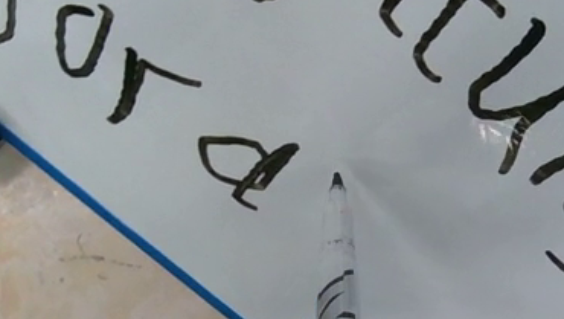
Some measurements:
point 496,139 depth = 16.5 centimeters
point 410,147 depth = 17.8 centimeters
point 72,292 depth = 27.9 centimeters
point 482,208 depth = 17.9 centimeters
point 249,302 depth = 24.9 centimeters
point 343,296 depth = 14.3 centimeters
